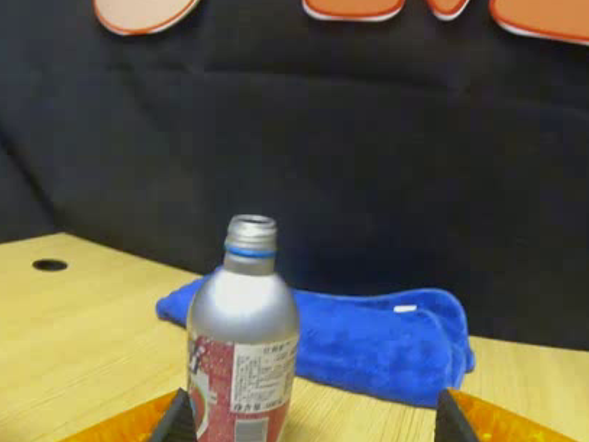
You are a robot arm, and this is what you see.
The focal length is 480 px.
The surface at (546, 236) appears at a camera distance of 48cm.
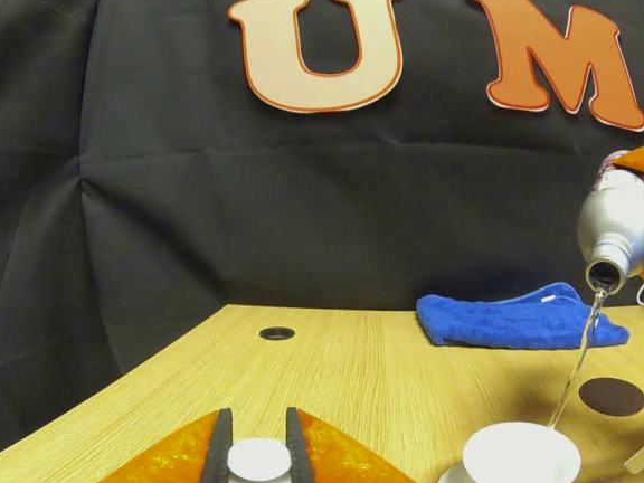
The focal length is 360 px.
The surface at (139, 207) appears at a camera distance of 62cm.
